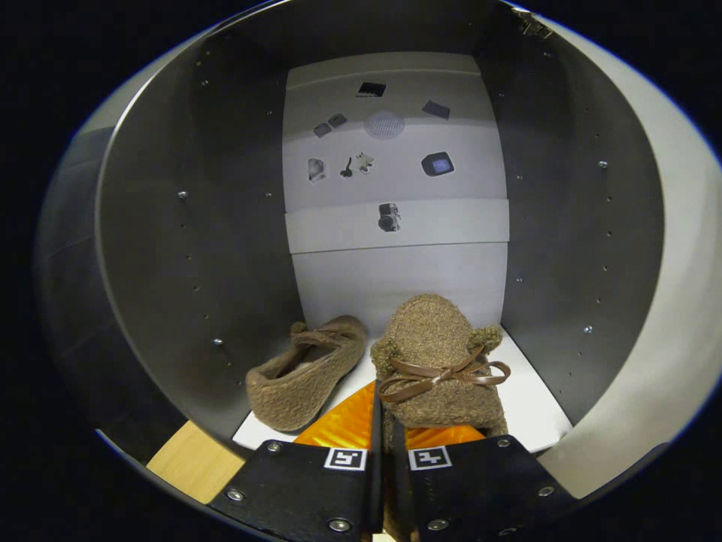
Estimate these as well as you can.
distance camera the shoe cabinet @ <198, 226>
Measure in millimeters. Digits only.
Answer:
197
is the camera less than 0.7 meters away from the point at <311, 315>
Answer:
Yes.
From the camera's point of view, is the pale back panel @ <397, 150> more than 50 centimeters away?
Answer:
No.
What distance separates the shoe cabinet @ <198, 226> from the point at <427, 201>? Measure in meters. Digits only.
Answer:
0.292
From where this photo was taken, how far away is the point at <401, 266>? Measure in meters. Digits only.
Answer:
0.360
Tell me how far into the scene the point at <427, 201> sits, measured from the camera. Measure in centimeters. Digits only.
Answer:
33.2
